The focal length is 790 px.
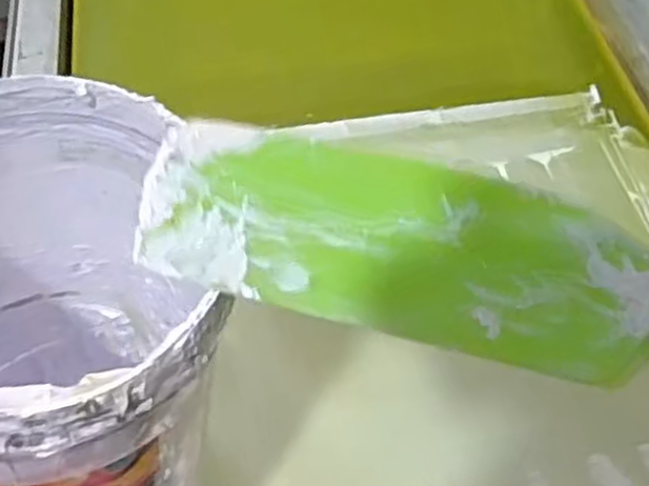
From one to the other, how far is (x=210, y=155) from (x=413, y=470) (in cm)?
27.4

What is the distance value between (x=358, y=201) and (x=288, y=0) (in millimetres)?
497

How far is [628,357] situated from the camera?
19.1cm

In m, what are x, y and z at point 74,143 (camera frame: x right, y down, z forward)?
(-0.072, -0.028, 0.216)

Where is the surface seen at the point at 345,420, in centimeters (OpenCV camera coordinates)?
(0.8, 8.8, 41.5)

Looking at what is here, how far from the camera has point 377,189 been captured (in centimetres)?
18.8

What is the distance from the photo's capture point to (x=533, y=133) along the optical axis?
53.6 cm

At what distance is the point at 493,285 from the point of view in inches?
7.38

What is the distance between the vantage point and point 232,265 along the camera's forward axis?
0.556 ft

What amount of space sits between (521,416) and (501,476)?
31mm

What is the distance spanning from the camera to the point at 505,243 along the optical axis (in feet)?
0.633

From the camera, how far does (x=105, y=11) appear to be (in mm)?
604

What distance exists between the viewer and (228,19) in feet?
2.071

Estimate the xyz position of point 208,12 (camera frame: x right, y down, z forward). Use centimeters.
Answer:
(-9.7, -19.2, 63.1)

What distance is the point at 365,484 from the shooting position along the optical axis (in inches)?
16.10
